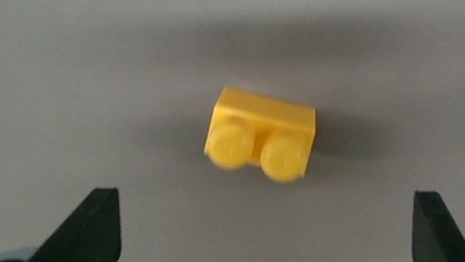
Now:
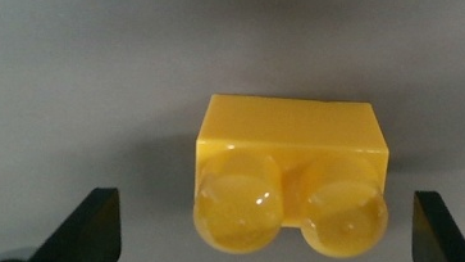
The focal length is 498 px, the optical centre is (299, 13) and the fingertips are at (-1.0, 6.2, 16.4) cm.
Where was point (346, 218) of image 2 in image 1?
[284, 157]
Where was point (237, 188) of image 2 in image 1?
[231, 133]
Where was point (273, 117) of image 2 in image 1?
[257, 104]
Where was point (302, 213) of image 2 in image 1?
[263, 152]
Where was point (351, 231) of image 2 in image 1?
[286, 165]
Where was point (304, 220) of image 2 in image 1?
[263, 156]
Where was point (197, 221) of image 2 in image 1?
[207, 146]
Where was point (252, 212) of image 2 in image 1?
[237, 147]
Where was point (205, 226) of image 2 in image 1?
[210, 149]
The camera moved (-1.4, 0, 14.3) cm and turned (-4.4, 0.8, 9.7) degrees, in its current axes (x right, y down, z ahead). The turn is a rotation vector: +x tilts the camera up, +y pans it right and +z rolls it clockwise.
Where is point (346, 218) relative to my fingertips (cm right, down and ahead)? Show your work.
Match in image 1: (284, 157)
Lens distortion: small
Without the rotation = (284, 157) rotated by (4.4, -0.8, -9.7) degrees = (298, 118)
Shift in y = 118 - 218 = -100 px
Pixels from centre = 118 - 13 = 105 px
Depth = (focal length · move down - pixels from centre · move ahead) / shift = (498 · 0 - 105 · 14.3) / (-100) = (0 - 1501.5) / (-100) = -1501.5 / (-100) = 15.0 cm
Right of the camera = (x - centre x) · depth / focal length = (346 - 299) · 15.0 / 498 = 1.4 cm
Down from the camera = (y - centre y) · depth / focal length = (218 - 13) · 15.0 / 498 = 6.2 cm
From the fingertips = (right, down, depth) - fingertips = (1.4, 6.2, 15.0) - (-1.0, 6.2, 16.4) = (2.4, 0.0, -1.4) cm
Between the fingers? maybe
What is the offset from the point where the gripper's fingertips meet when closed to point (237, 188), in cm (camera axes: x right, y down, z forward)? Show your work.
Match in image 1: (231, 133)
Lens distortion: small
Without the rotation = (231, 133) rotated by (4.4, -0.8, -9.7) degrees = (243, 104)
Shift in y = 104 - 188 = -84 px
Pixels from centre = 104 - 13 = 91 px
Depth = (focal length · move down - pixels from centre · move ahead) / shift = (498 · 0 - 91 · 14.3) / (-84) = (0 - 1301.3) / (-84) = -1301.3 / (-84) = 15.5 cm
Right of the camera = (x - centre x) · depth / focal length = (237 - 299) · 15.5 / 498 = -1.9 cm
Down from the camera = (y - centre y) · depth / focal length = (188 - 13) · 15.5 / 498 = 5.4 cm
From the fingertips = (right, down, depth) - fingertips = (-1.9, 5.4, 15.5) - (-1.0, 6.2, 16.4) = (-0.9, -0.8, -0.9) cm
Between the fingers? yes
